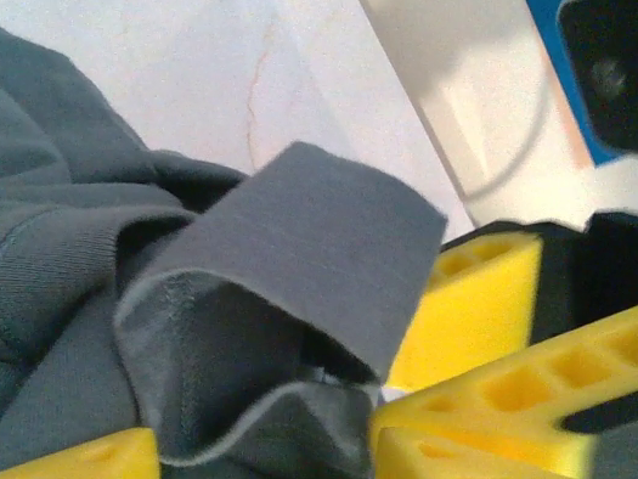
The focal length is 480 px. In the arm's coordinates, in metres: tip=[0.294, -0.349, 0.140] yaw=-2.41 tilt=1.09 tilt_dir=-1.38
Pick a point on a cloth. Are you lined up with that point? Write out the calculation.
Cloth: pixel (79, 286)
Where the gripper would land if it went straight down: (248, 453)
Error right in the image ≈ -0.035 m
Error up in the image ≈ 0.030 m
Image right, in the arm's axes = (cos(yaw), sin(yaw)) = (cos(-2.41), sin(-2.41)) = (-0.744, -0.668)
Image up, in the arm's axes = (-sin(yaw), cos(yaw)) = (0.668, -0.744)
Move = error right × image right + error up × image up = -0.035 × (-0.744, -0.668) + 0.030 × (0.668, -0.744) = (0.046, 0.001) m
Goal = tip + move = (0.294, -0.349) + (0.046, 0.001) = (0.340, -0.348) m
Distance to move = √(0.046² + 0.001²) = 0.046 m
Lined up (within 0.02 m)? 0.046 ≥ 0.02, so no
